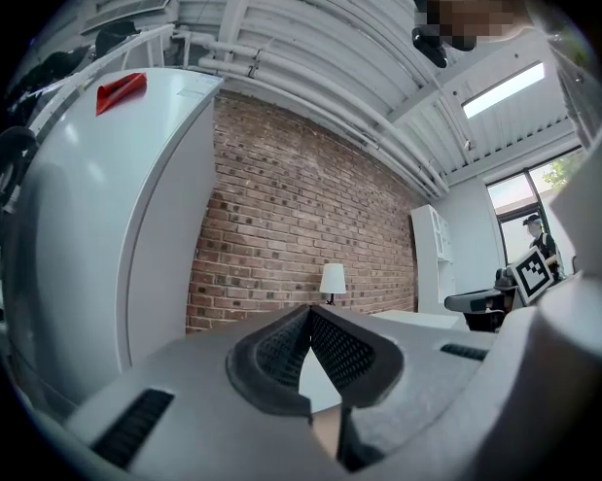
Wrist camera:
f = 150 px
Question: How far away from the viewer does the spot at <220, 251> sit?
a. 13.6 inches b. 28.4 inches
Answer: b

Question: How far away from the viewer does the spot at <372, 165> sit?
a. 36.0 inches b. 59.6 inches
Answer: b

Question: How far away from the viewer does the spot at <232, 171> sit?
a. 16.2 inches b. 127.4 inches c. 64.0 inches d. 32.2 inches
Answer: d

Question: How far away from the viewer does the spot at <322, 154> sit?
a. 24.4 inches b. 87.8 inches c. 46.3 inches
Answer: c

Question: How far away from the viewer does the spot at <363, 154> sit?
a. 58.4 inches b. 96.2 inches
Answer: a

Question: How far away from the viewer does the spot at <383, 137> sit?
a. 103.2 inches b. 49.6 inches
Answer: b

